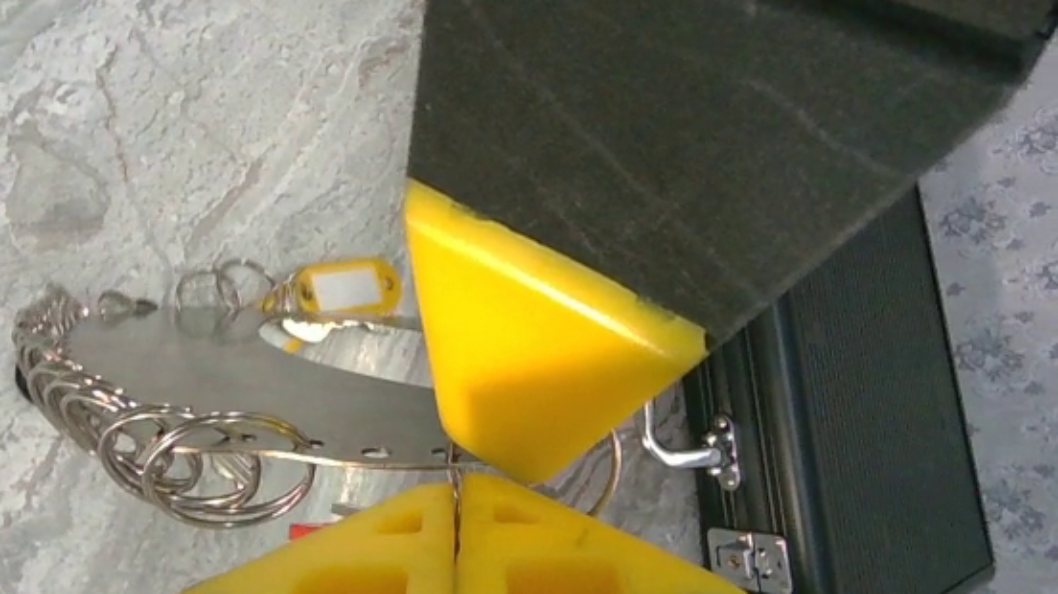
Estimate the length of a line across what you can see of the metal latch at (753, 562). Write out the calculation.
Physical span ≈ 3.8 cm
Opposite edges: (710, 557), (788, 566)
Span in the image = sqrt((788 - 710)^2 + (566 - 557)^2) = 79 px
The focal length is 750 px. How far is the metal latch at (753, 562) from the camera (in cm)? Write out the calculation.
Distance = focal length * physical span / span in the image = 750 * 3.8 / 79 = 36.1 cm
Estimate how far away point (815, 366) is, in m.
0.363
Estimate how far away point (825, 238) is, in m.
0.065
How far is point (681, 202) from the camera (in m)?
0.070
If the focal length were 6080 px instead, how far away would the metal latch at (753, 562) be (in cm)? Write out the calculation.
Distance = focal length * physical span / span in the image = 6080 * 3.8 / 79 = 292.5 cm
